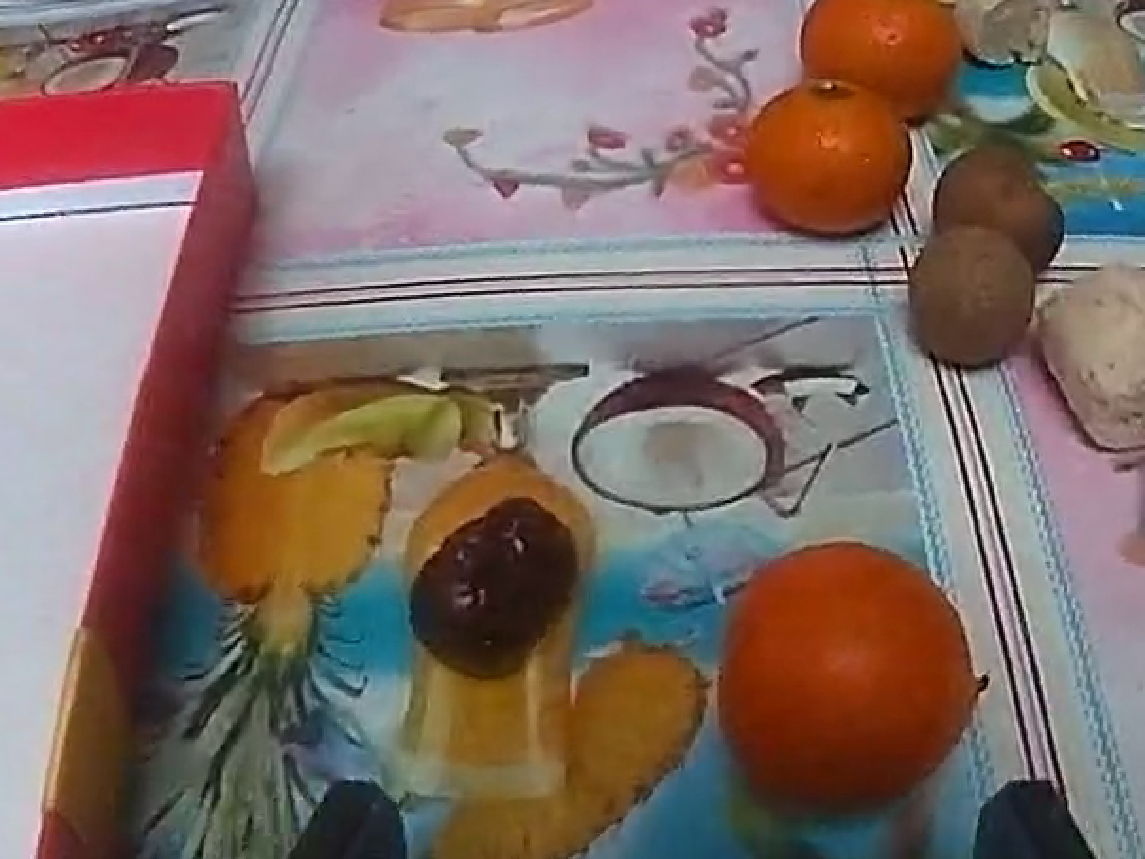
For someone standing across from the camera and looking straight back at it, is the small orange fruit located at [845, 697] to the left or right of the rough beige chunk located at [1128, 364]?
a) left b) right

b

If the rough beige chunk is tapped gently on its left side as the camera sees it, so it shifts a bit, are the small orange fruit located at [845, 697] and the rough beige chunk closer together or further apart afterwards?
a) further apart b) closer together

a

